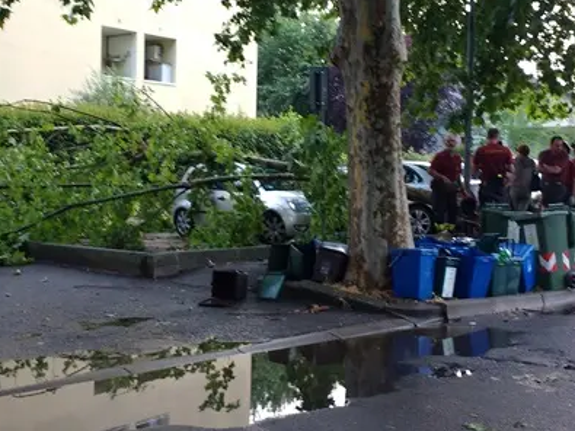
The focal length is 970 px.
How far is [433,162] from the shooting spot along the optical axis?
16.7m

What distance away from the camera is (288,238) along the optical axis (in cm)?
1572

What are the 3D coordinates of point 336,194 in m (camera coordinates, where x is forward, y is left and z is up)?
(12.64, -0.64, 0.28)

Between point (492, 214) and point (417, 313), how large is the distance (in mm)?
2214

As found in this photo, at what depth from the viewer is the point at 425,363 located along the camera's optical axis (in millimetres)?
8379

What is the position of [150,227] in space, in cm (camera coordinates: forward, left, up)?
(1446, 203, -18)

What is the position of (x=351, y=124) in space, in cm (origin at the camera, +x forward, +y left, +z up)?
(1095, -72, 103)

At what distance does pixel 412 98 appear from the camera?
1787 centimetres

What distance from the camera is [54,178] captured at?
47.4ft

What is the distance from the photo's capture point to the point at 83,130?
622 inches

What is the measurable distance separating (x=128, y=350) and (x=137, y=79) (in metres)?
24.7

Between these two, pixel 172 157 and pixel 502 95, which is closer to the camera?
pixel 172 157

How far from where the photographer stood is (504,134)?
59296mm

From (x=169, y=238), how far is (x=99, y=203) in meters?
2.62

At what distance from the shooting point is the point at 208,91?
3425 centimetres

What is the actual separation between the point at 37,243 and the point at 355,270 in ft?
18.6

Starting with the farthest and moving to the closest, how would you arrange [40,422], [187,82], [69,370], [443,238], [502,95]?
[187,82] > [502,95] > [443,238] > [69,370] > [40,422]

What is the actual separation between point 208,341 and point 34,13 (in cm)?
2364

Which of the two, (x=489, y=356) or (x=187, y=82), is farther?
(x=187, y=82)

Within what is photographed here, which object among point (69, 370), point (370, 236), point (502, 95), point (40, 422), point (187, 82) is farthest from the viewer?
point (187, 82)

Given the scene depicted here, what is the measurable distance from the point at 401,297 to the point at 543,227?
2.43 metres

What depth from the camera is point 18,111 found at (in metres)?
18.3

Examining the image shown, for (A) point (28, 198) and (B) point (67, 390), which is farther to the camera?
(A) point (28, 198)
